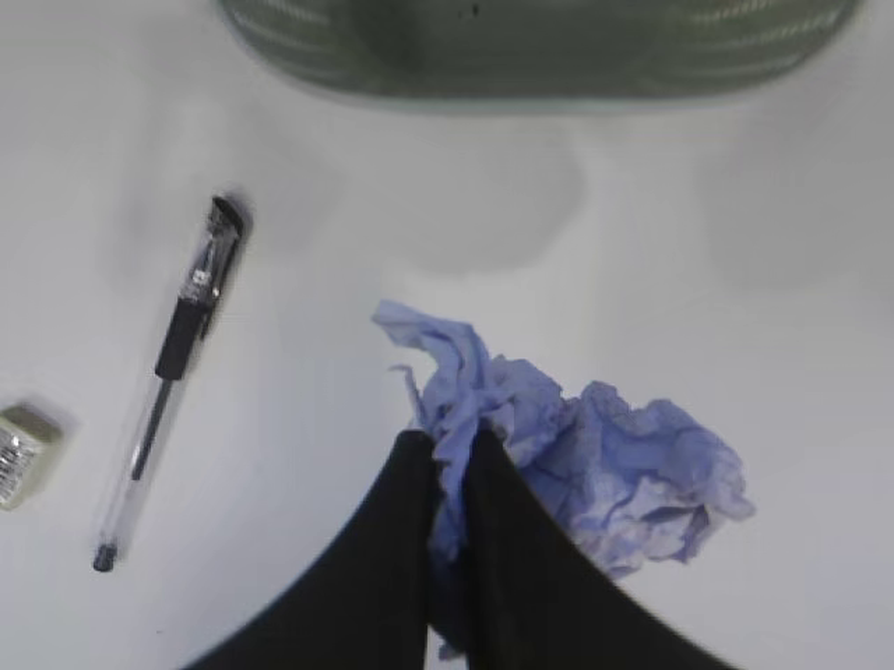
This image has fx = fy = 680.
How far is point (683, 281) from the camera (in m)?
0.249
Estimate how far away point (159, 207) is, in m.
0.251
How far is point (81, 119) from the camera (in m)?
0.246
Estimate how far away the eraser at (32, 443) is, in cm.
26.4
